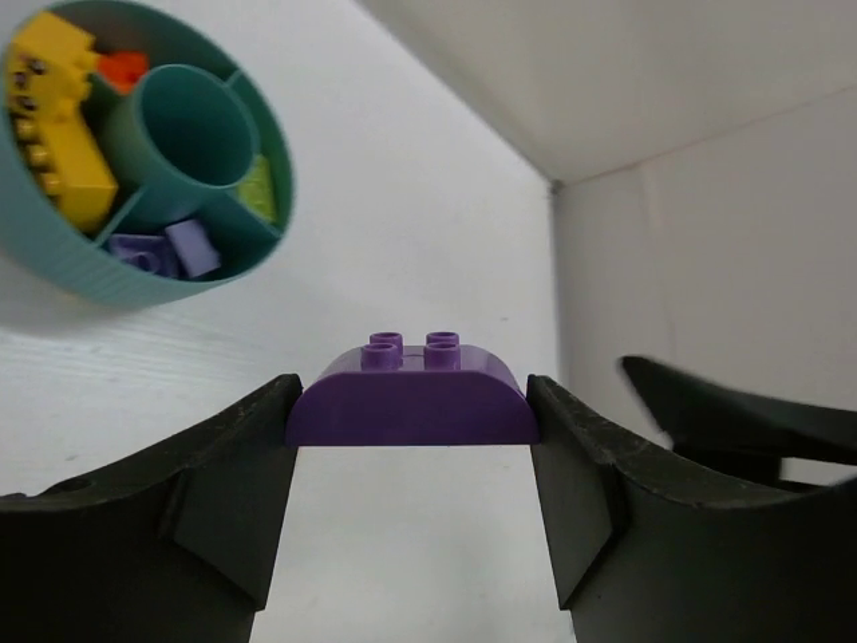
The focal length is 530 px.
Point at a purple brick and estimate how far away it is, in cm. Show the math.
Position in the image: (388, 394)
Endpoints: (307, 389), (518, 389)
Span in the image = 518 - 307 = 211 px
Real span ≈ 5.2 cm
Distance = focal length × real span / span in the image = 530 × 5.2 / 211 = 13.1 cm
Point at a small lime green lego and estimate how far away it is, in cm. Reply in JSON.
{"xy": [257, 188], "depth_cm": 32.4}
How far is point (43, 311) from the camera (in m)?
0.29
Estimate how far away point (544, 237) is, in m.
0.84
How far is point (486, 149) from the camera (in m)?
0.73
